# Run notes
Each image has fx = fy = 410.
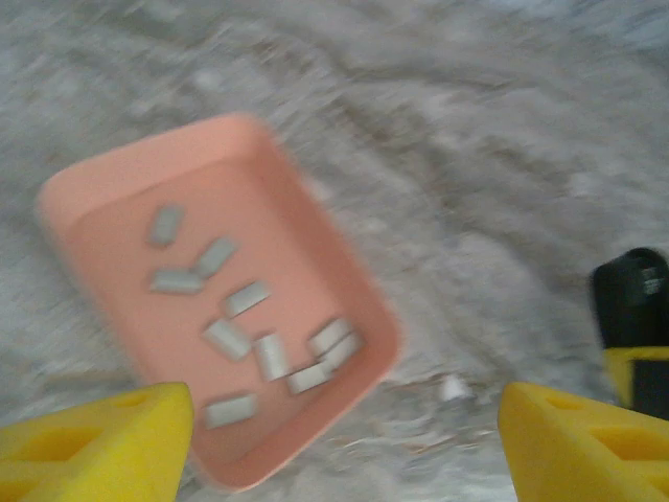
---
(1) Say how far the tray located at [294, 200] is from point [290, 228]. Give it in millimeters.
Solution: 25 mm
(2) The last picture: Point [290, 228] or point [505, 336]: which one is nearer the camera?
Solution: Point [290, 228]
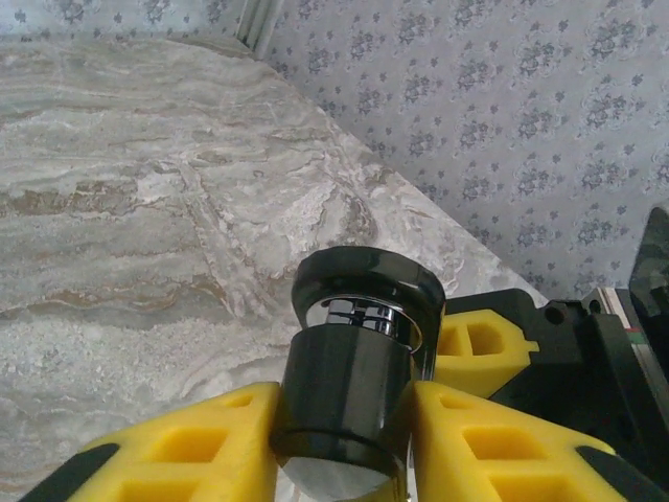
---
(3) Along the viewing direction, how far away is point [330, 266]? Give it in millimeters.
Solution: 89 mm
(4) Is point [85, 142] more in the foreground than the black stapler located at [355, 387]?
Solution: No
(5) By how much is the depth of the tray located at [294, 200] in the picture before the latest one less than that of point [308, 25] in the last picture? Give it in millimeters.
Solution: 427 mm
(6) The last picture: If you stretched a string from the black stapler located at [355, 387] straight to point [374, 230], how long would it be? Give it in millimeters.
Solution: 444 mm
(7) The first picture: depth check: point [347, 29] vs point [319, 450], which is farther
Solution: Point [347, 29]
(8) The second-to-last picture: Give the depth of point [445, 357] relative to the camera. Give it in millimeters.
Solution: 300 mm
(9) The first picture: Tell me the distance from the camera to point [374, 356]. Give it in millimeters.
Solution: 257 mm
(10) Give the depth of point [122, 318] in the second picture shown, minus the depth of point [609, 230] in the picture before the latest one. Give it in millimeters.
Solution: -135 mm
